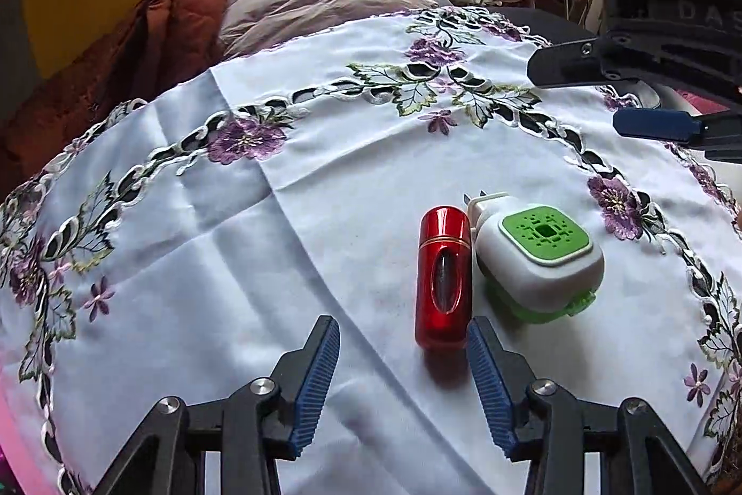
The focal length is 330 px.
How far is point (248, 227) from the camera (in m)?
0.173
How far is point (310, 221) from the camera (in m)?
0.179
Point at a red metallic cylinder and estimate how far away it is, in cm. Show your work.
Location: (443, 300)
Edge pixels: (417, 277), (471, 279)
Apparent span = √((471 - 417)² + (279 - 277)²) = 54 px
Physical span ≈ 2.4 cm
Distance from the camera = focal length × physical span / apparent span = 330 × 2.4 / 54 = 14.7 cm
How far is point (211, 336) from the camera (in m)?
0.136
